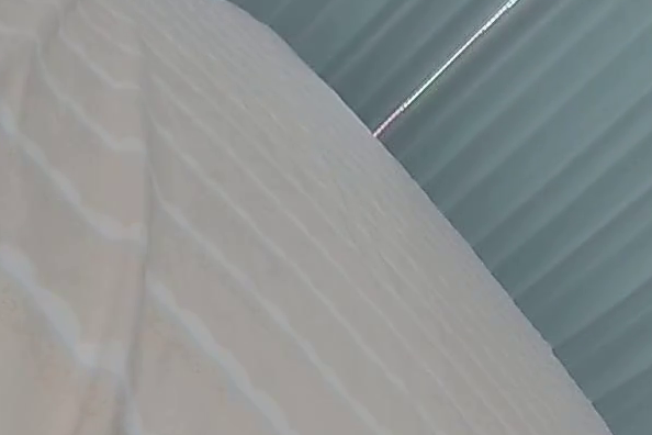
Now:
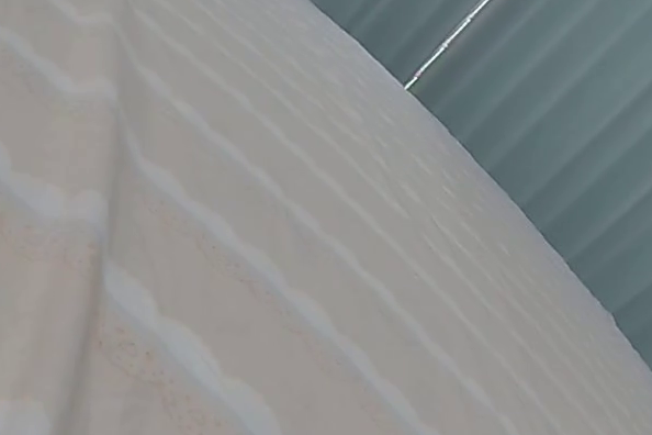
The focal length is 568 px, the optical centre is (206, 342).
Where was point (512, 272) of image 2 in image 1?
[451, 299]
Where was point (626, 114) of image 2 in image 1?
[579, 162]
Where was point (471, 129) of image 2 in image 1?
[436, 170]
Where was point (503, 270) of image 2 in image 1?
[442, 297]
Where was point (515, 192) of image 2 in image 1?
[474, 229]
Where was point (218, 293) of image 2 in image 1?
[215, 296]
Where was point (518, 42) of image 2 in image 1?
[483, 92]
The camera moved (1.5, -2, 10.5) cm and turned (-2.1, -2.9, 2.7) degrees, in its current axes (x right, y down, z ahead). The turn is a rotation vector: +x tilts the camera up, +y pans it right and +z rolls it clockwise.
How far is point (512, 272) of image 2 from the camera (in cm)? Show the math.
Same point in image 1: (451, 299)
Lens distortion: too large to triangulate
Depth ≈ 55.1 cm
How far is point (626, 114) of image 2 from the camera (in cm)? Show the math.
Same point in image 1: (579, 162)
Lens distortion: too large to triangulate
Depth ≈ 106.4 cm
